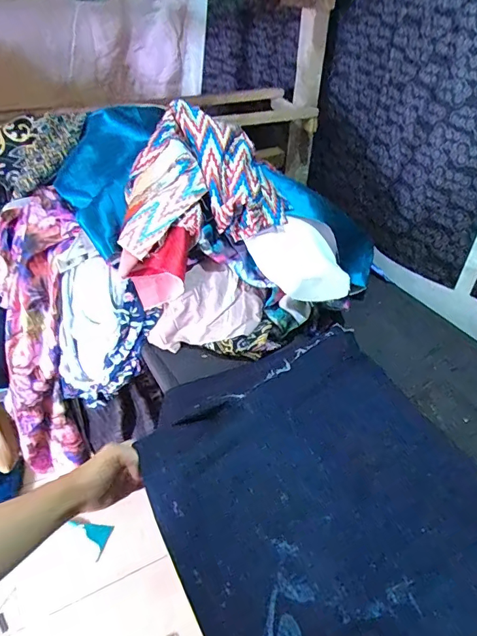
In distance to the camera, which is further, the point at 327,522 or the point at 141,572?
the point at 141,572

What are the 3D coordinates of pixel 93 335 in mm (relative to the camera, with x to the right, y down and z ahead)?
(-221, 27, 684)

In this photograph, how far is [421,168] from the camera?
2.906ft

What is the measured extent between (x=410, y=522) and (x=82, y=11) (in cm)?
115.2

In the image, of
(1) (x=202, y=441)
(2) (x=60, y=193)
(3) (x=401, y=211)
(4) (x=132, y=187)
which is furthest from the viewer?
(3) (x=401, y=211)

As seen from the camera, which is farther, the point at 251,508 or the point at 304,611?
the point at 251,508

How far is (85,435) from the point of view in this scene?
86.7 centimetres

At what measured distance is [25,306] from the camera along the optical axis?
70.8 cm

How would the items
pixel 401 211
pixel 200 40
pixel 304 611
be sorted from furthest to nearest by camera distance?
pixel 200 40 → pixel 401 211 → pixel 304 611

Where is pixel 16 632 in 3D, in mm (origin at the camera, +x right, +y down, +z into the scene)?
(-565, 799, 1140)

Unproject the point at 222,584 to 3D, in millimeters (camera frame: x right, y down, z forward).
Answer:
(-16, 258, 435)

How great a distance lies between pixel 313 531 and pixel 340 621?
7.5cm

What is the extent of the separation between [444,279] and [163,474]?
0.720 metres

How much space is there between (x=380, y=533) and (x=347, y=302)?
36.1cm

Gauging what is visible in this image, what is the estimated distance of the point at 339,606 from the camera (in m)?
0.403

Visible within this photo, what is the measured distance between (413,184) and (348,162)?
269 mm

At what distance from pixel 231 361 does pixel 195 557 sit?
27.0 cm

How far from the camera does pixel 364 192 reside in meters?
1.062

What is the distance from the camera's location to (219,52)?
4.676ft

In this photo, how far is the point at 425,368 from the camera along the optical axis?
677 millimetres

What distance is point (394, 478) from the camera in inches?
19.27

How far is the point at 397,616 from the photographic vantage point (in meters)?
0.401

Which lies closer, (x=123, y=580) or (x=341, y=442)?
(x=341, y=442)
